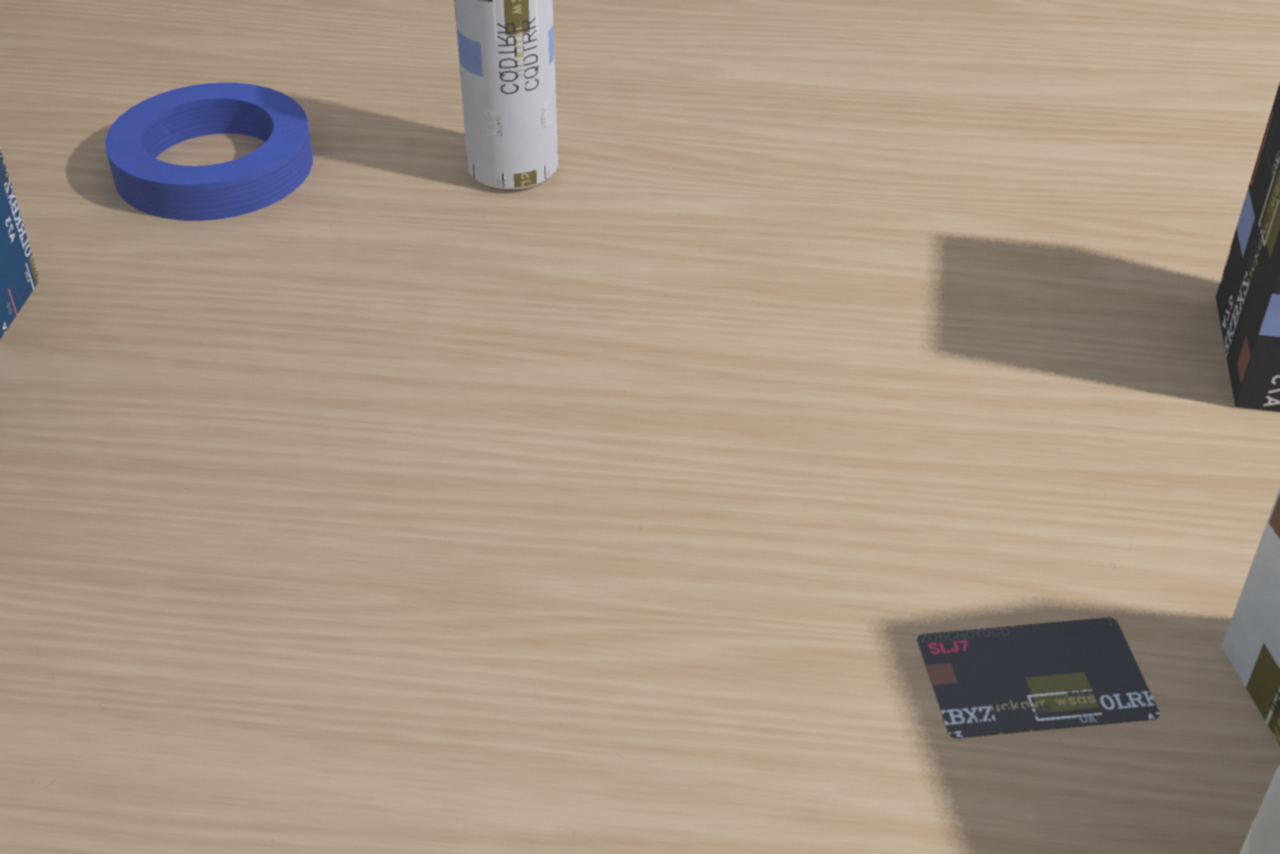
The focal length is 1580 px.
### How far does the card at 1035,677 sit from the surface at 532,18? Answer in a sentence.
The distance separating the surface at 532,18 and the card at 1035,677 is roughly 438 millimeters.

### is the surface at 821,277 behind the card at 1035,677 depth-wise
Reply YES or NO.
YES

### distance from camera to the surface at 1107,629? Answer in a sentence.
Measured from the camera, the surface at 1107,629 is 661 millimeters away.

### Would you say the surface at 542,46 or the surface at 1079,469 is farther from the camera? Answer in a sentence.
Comparing the surface at 542,46 with the surface at 1079,469, the object at greater depth is the surface at 542,46.

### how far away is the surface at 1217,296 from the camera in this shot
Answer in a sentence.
The range from the camera to the surface at 1217,296 is 833 millimeters.

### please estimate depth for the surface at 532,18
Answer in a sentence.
In camera coordinates, the surface at 532,18 has a depth of 846 millimeters.

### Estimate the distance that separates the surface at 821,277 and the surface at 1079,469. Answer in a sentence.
The actual distance between the surface at 821,277 and the surface at 1079,469 is close to 186 millimeters.

